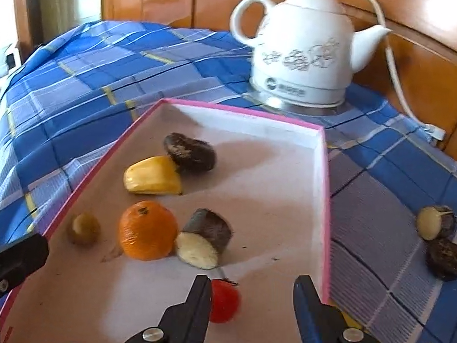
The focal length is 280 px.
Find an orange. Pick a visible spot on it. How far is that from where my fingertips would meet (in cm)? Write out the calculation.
Where the fingertips would meet: pixel (254, 285), depth ≈ 12.9 cm
Orange: pixel (147, 227), depth ≈ 16.3 cm
Forward = object depth - fingertip depth = 16.3 - 12.9 = 3.4 cm
Right of the fingertips ≈ -6.7 cm
Down from the fingertips ≈ -2.5 cm
Straight-line distance = sqrt(forward^2 + right^2 + down^2) = sqrt(3.4^2 + (-6.7)^2 + (-2.5)^2) = 7.9 cm
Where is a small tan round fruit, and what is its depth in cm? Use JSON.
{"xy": [83, 231], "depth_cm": 16.7}
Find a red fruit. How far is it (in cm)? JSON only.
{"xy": [224, 293], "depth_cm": 15.1}
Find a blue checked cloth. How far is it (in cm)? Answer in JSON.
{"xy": [80, 90], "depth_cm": 37.2}
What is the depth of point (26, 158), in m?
0.212
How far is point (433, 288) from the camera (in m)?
0.201
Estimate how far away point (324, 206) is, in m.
0.202
